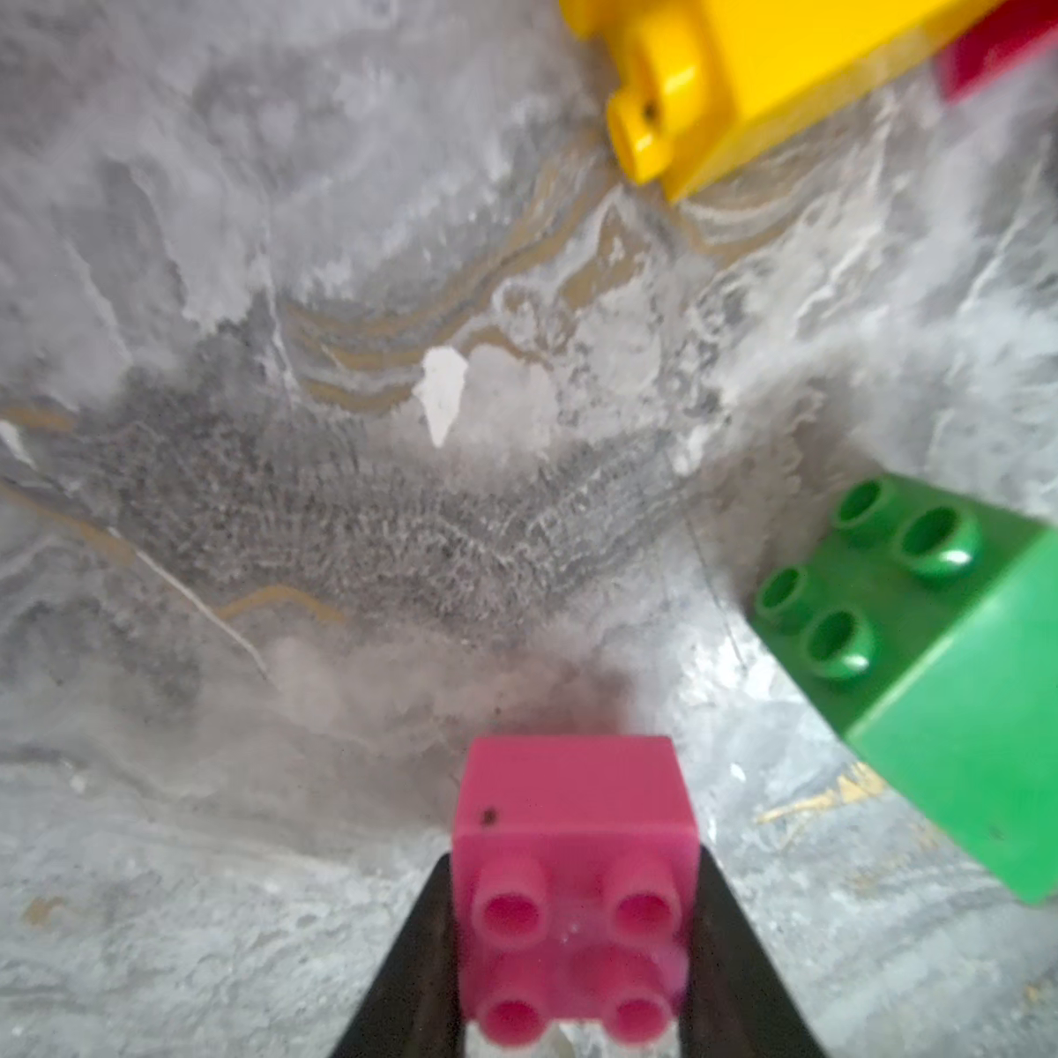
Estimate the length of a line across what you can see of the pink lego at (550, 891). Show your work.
Real size ≈ 3.1 cm
Edge pixels: (453, 892), (695, 890)
Size in the image = sqrt((695 - 453)^2 + (892 - 890)^2) = 242 px
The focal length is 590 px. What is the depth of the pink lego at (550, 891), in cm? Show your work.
Distance = focal length * real size / size in the image = 590 * 3.1 / 242 = 7.6 cm
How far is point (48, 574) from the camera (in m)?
0.091
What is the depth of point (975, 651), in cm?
7.1
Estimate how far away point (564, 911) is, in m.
0.077
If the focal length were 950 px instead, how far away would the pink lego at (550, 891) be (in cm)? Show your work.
Distance = focal length * real size / size in the image = 950 * 3.1 / 242 = 12.2 cm
